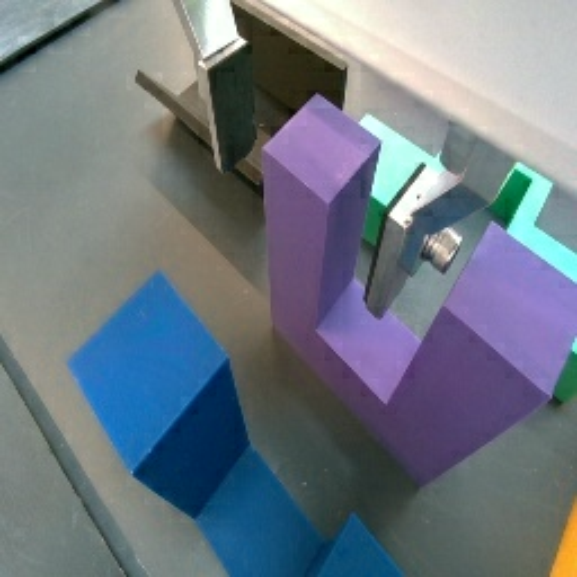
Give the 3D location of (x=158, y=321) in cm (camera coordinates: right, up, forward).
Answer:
(-3.3, -0.7, 9.5)

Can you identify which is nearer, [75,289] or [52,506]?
[52,506]

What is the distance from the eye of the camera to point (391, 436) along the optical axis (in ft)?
0.542

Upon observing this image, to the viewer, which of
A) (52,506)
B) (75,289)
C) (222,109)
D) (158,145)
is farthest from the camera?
(158,145)

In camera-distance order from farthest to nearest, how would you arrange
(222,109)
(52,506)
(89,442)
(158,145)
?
(158,145) > (89,442) > (52,506) > (222,109)

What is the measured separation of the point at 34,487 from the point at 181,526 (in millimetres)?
66

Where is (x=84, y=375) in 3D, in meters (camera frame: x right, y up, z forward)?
(-0.050, -0.017, 0.089)

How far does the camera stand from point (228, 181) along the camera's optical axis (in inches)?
9.97

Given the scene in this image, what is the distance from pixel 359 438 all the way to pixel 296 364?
0.146 ft

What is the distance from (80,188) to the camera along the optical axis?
25.4cm

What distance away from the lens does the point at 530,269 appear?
0.100 meters

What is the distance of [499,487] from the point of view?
0.555 ft

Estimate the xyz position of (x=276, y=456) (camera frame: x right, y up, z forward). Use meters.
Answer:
(-0.003, -0.064, 0.177)

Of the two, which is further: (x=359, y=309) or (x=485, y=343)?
(x=359, y=309)

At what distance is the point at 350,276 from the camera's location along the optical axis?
170 millimetres

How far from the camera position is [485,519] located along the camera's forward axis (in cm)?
16.4

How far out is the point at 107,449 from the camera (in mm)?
180

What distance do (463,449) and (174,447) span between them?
3.94 inches

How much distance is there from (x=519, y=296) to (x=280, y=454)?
12.1cm

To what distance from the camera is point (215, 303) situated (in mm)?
213

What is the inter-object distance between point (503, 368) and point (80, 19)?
0.422m

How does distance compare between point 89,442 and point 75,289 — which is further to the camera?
point 75,289

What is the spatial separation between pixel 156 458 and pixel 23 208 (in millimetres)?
235
